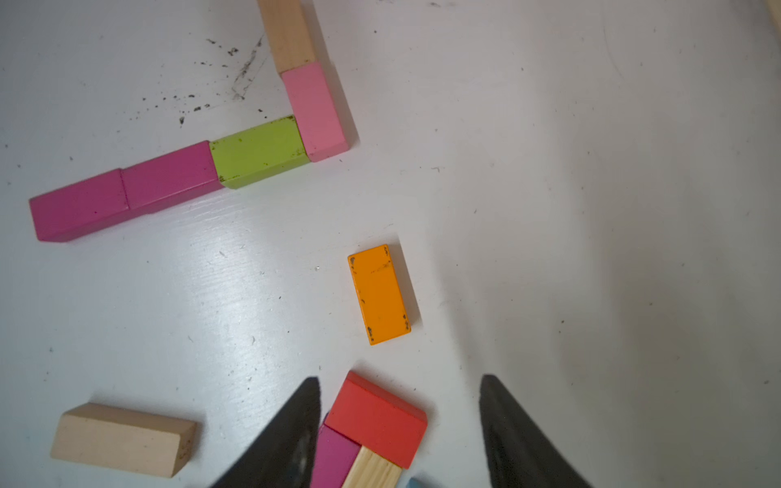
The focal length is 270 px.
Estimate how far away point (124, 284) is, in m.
0.190
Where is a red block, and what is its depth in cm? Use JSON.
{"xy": [376, 418], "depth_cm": 17.8}
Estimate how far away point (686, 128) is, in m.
0.225
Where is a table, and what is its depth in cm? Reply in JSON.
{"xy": [592, 212], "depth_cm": 21.3}
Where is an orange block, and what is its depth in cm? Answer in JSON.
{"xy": [378, 294], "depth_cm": 18.4}
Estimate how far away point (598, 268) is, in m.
0.209
